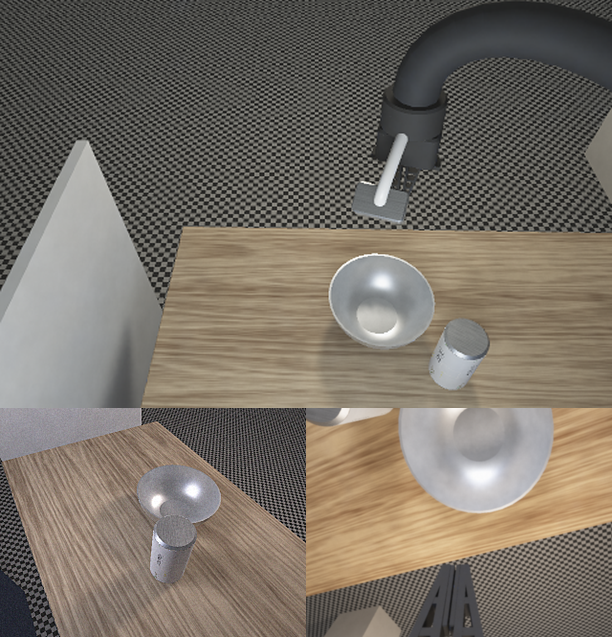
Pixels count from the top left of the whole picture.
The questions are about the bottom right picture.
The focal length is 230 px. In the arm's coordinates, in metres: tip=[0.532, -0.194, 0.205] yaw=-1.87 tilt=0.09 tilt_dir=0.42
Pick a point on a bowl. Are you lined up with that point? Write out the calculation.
Bowl: at (476, 448)
Going straight down, the gripper lands at: (483, 449)
Offset right in the image: about -0.010 m
Offset up in the image: about 0.001 m
Image right, in the arm's axes = (cos(yaw), sin(yaw)) = (cos(-1.87), sin(-1.87)) = (-0.295, -0.956)
Image up, in the arm's axes = (-sin(yaw), cos(yaw)) = (0.956, -0.295)
Move = offset right * image right + offset up * image up = -0.010 * (-0.295, -0.956) + 0.001 * (0.956, -0.295) = (0.004, 0.009) m
Goal = tip + move = (0.532, -0.194) + (0.004, 0.009) = (0.536, -0.185) m
Length of the move = sqrt(0.004^2 + 0.009^2) = 0.010 m
Lined up (within 0.02 m)? 0.010 < 0.02, so yes
